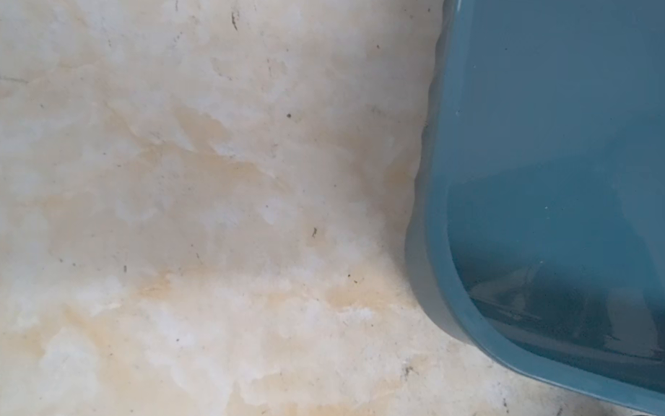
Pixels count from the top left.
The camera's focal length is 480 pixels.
I need to know: is the surface at (327, 108) over 4 inches from the camera? Write 1 for yes and 0 for no.
1
Tell me if the surface at (229, 237) is beyond 20 inches from the camera. Write 1 for yes and 0 for no.
0
Could you tell me how far apart the surface at (64, 284) and the surface at (391, 22) really are in inches? Digits only.
7.7
distance the surface at (81, 1) and the surface at (353, 104)
(in inches) Digits only.
5.2
